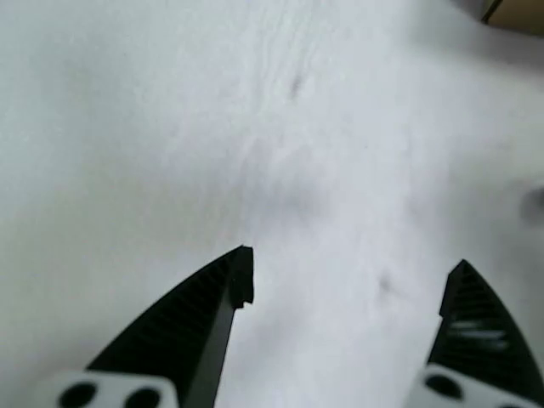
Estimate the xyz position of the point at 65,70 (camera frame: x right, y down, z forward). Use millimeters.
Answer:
(-113, -72, 210)

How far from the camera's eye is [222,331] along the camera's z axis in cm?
10.2

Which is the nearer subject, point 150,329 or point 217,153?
point 150,329

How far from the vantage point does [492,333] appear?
0.088 metres

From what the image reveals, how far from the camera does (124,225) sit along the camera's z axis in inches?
7.60

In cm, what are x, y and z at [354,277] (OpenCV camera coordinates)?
(3.9, 3.5, 18.1)

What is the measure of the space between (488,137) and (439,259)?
65mm

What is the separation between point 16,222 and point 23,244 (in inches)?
0.49

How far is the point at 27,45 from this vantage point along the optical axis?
215 millimetres

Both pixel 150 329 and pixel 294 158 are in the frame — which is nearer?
pixel 150 329

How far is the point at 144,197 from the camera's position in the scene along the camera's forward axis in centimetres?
19.5

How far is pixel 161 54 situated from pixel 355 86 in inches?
4.12

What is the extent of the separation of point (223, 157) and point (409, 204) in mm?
95

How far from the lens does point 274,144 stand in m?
0.194

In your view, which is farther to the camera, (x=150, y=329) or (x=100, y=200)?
(x=100, y=200)

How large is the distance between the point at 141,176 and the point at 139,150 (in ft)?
0.046

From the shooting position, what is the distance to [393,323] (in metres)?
0.176

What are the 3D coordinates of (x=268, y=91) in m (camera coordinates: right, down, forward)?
(-0.002, -0.058, 0.200)

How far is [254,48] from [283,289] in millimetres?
126

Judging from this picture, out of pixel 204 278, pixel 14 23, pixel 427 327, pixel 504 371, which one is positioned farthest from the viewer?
pixel 14 23

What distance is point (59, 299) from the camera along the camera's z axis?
0.621ft

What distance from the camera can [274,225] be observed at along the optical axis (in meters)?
0.188

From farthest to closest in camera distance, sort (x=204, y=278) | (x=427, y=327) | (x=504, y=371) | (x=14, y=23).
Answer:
(x=14, y=23), (x=427, y=327), (x=204, y=278), (x=504, y=371)
